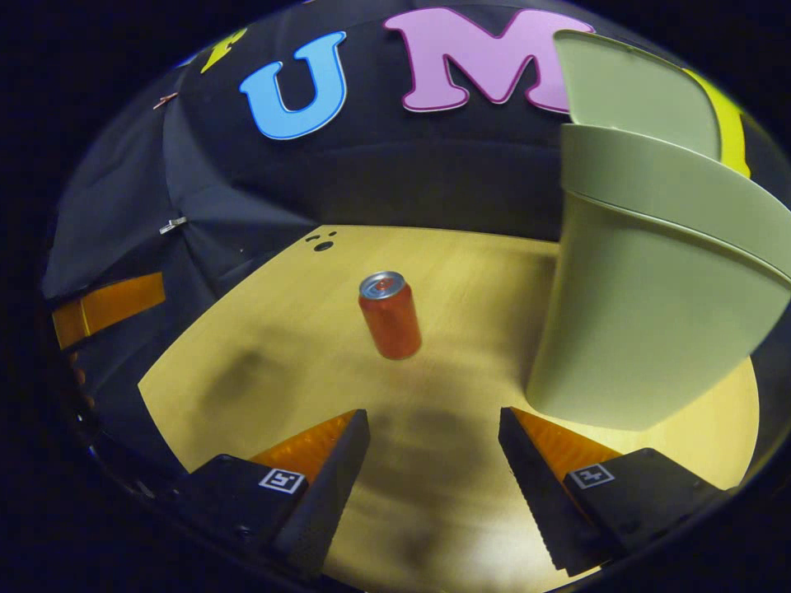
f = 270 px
will need to grip the can, how wide is it
A. 0.5 inches
B. 4.7 inches
C. 1.1 inches
D. 2.3 inches
=> D
Order the bin and the can by distance to the camera: which is closest?
A. the bin
B. the can
=> A
